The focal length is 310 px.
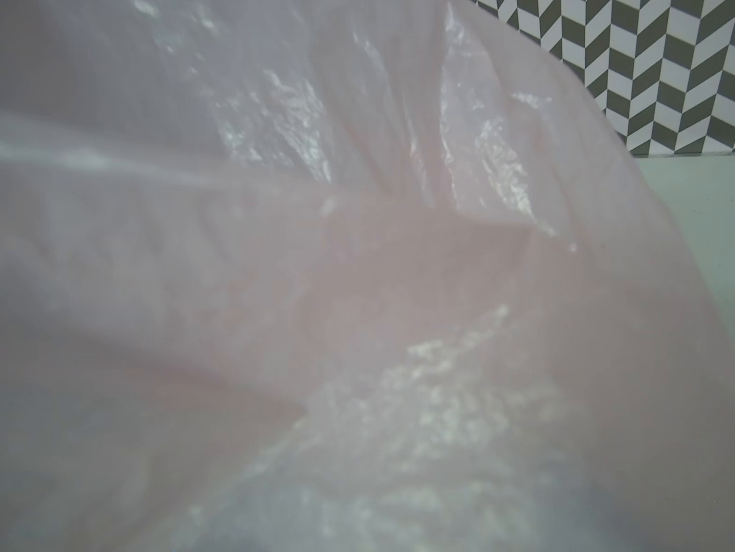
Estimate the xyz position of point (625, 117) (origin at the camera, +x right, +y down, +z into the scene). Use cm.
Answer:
(30.3, -17.3, 34.0)

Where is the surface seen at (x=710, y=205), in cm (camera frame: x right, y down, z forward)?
(29.2, -5.6, 24.1)

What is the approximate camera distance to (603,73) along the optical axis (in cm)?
32.8

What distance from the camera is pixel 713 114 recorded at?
0.961 feet

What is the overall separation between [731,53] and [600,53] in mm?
106

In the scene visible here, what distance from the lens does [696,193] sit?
0.255 m

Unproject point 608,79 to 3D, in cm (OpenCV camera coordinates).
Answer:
(27.2, -20.8, 32.9)

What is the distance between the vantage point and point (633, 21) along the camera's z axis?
0.290m

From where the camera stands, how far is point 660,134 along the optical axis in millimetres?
328

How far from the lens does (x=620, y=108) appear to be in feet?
1.108

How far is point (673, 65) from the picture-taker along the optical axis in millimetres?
291

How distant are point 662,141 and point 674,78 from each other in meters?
0.062

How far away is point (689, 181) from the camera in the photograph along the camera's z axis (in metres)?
0.269

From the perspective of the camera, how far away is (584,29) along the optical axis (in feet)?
1.032
